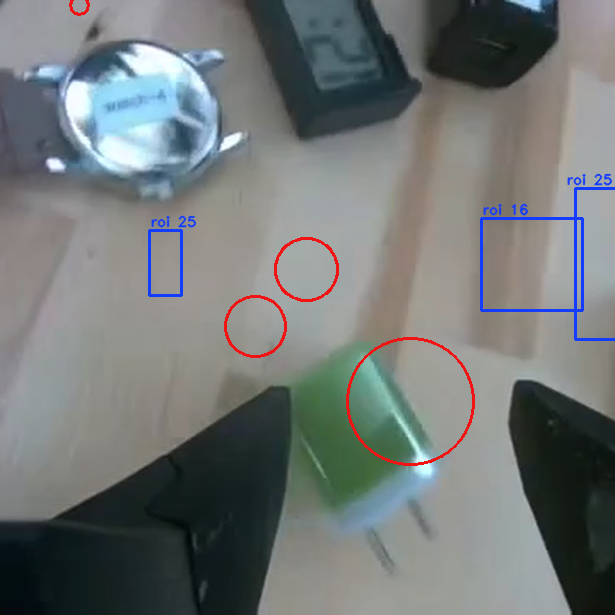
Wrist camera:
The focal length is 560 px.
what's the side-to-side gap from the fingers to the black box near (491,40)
Right: 27 mm.
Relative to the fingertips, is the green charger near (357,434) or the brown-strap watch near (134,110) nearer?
The green charger.
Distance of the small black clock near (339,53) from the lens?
About 150 mm.
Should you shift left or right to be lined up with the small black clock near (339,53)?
Left.
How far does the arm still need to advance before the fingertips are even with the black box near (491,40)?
About 76 mm.
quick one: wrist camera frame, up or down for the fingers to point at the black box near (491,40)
Up.
